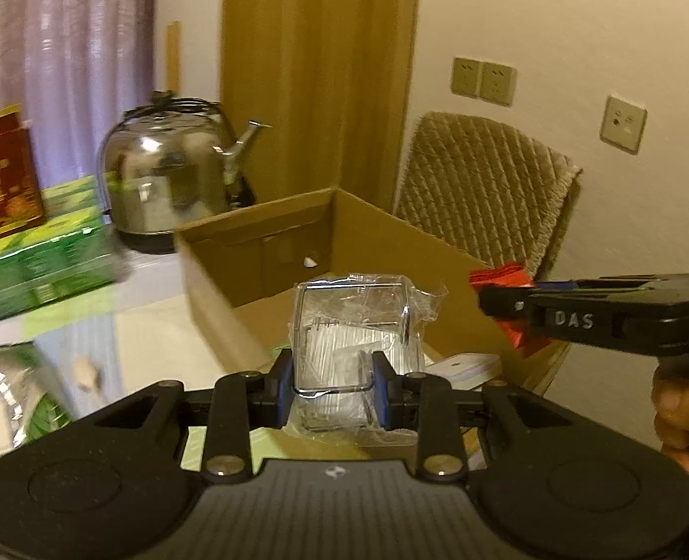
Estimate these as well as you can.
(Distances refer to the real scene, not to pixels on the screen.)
Report the point-to-point distance between point <550, 32> and point <237, 344>. 77.6 cm
Say which is nearer to the lens: point <344, 309> or point <550, 32>. Point <344, 309>
Out of point <401, 160> and point <128, 163>, which is closer in? Point <128, 163>
Camera-to-point <285, 282> range? 48.3 cm
